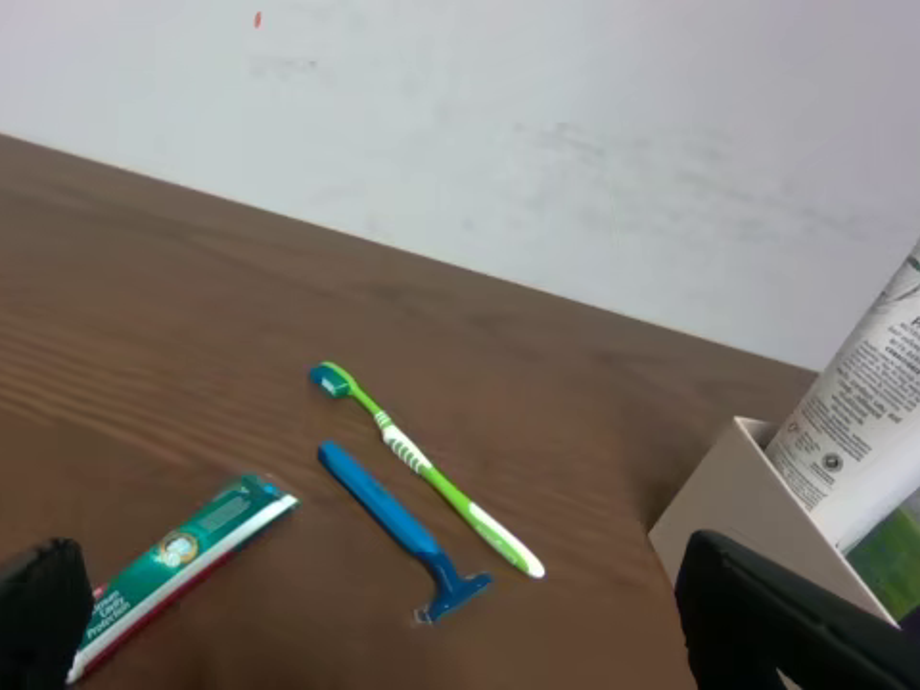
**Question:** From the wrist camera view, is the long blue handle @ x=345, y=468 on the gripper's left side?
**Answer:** yes

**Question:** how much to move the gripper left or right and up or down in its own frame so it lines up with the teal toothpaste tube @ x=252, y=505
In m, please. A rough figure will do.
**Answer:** The gripper should go 0.06 m to the left and 0.12 m down.

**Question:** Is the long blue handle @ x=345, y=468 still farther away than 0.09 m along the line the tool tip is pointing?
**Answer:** yes

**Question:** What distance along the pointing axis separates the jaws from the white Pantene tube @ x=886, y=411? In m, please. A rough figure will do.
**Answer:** 0.14 m more.

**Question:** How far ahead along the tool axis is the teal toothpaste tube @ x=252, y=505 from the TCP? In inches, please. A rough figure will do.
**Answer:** Estimated 6 in.

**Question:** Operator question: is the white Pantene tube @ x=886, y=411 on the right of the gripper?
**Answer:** yes

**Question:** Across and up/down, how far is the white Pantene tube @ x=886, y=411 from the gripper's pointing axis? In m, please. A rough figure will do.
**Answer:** The sideways and vertical offset from the gripper's axis to the white Pantene tube @ x=886, y=411 is 0.21 m to the right and 0.06 m down.

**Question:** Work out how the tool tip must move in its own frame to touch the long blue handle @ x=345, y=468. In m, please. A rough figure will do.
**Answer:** The fingertips will meet the long blue handle @ x=345, y=468 after a gripper-frame move of 0.01 m to the left, 0.13 m down and 0.20 m forward.

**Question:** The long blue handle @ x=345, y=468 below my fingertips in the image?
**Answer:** No.

